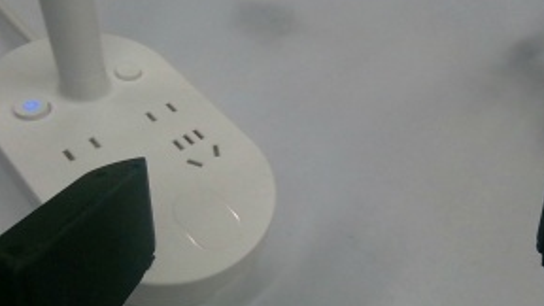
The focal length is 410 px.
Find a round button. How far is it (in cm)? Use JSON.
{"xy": [208, 220], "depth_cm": 19.1}
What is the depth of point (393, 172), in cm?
27.9
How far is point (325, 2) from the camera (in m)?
0.397
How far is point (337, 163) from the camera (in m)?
0.272
